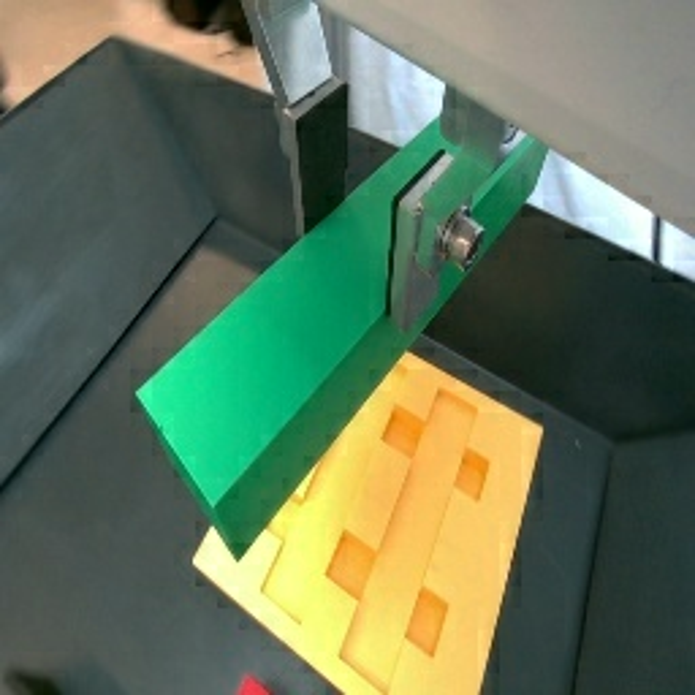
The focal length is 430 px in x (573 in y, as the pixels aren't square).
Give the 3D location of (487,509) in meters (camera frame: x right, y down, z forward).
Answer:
(0.125, 0.103, 0.359)

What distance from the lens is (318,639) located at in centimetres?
32.0

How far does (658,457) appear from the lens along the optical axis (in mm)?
390

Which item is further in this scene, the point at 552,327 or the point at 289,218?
the point at 289,218

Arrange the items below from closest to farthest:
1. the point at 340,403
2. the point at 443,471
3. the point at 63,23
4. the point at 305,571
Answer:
the point at 340,403, the point at 305,571, the point at 443,471, the point at 63,23

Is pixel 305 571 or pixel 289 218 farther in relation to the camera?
pixel 289 218

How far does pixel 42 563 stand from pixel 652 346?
57.3 centimetres

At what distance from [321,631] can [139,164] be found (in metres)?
0.463

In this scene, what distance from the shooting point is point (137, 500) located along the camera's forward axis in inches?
16.69

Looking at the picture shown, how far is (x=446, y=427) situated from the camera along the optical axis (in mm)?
406

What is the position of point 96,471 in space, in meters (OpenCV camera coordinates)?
(-0.254, 0.097, 0.439)

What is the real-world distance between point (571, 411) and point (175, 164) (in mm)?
530

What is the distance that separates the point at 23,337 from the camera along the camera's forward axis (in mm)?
448

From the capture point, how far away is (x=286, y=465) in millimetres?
140

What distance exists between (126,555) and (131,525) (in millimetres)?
22

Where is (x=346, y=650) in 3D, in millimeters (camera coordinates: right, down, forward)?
(5, 176, 325)

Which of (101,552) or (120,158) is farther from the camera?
(120,158)

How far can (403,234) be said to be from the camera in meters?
0.122

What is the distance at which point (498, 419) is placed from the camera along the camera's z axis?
0.395 m

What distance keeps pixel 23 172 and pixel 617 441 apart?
667 mm

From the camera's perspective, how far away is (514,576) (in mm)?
386

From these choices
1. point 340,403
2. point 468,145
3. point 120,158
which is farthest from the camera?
point 120,158

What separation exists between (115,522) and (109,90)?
383 mm
